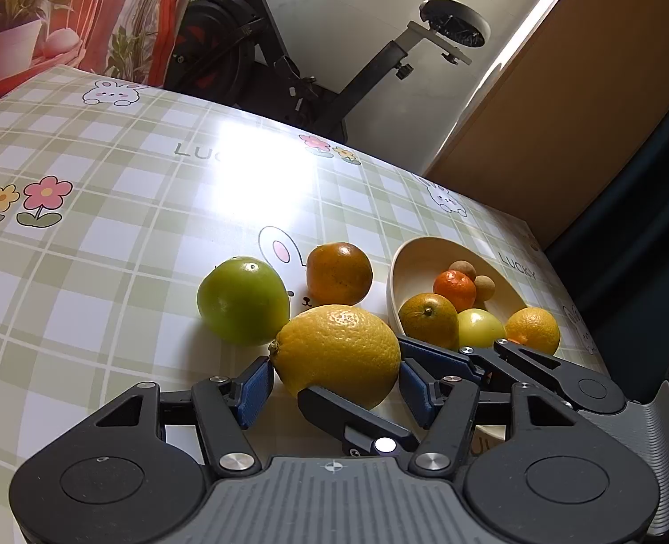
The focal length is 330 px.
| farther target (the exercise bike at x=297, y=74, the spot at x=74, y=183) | The exercise bike at x=297, y=74. |
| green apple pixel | x=244, y=301 |
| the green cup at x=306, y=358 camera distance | Not visible. |
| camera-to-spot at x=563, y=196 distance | 55 cm. |
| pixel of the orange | x=339, y=274 |
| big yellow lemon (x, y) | x=337, y=350 |
